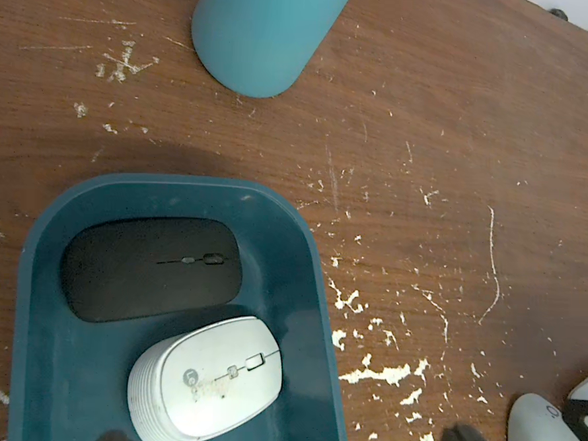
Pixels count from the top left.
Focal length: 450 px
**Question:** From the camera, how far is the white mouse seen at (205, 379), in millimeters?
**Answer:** 254 mm

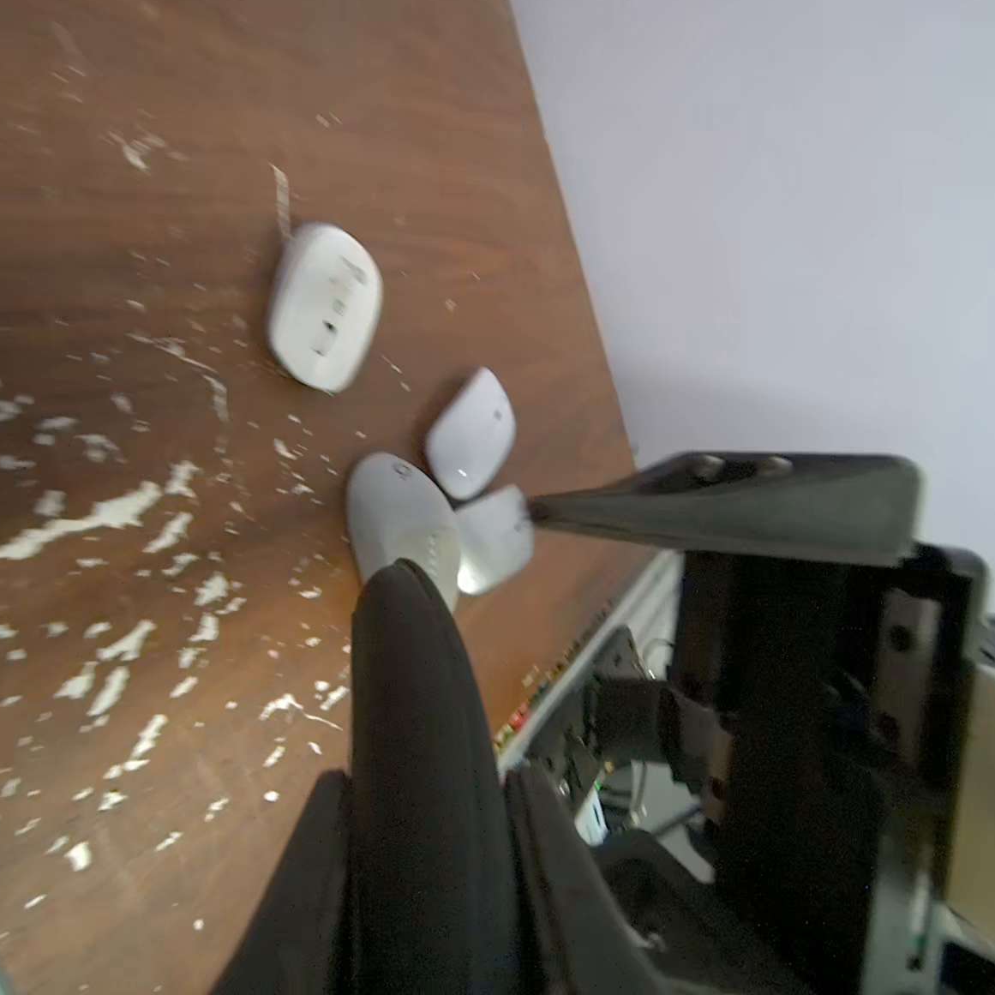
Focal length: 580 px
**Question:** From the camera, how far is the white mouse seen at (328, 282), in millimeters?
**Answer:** 319 mm

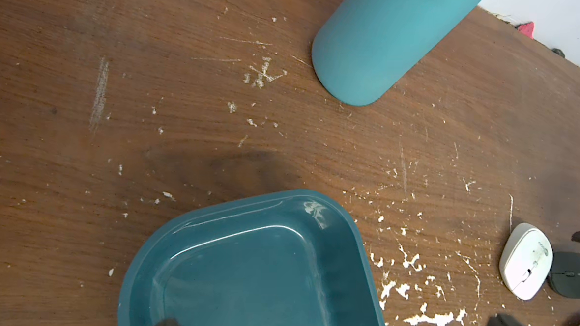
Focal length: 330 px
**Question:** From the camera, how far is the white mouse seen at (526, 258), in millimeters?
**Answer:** 410 mm

